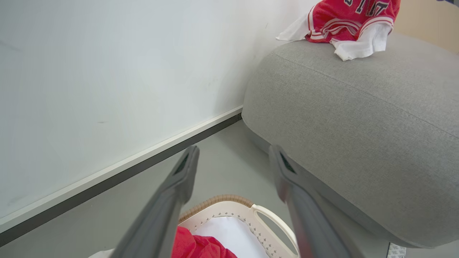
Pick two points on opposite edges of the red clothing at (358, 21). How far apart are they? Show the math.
Physical size ≈ 17.8 cm
Edge pixels: (307, 21), (393, 21)
Size in pixels = 393 − 307 = 86 px
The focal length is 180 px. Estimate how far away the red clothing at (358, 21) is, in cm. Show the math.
Distance from the camera = focal length × physical size ÷ size in pixels = 180 × 17.8 ÷ 86 = 37.3 cm
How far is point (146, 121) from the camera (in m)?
0.441
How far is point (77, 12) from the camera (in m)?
0.249
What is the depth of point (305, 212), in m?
0.064
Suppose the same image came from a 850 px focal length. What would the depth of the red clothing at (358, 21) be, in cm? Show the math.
Distance from the camera = focal length × physical size ÷ size in pixels = 850 × 17.8 ÷ 86 = 175.9 cm
